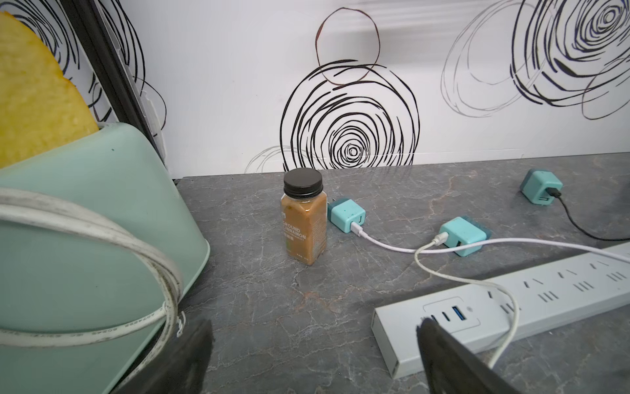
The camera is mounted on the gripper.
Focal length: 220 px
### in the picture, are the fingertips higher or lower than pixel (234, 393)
higher

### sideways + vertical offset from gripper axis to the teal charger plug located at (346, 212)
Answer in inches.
right: 1.9 and down: 2.8

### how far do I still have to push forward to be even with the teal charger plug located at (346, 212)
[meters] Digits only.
0.214

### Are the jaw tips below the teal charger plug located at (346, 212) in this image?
yes

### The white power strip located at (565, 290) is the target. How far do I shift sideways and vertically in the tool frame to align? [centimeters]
right: 23.6 and down: 7.6

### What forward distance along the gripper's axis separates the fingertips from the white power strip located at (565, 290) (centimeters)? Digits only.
8.5

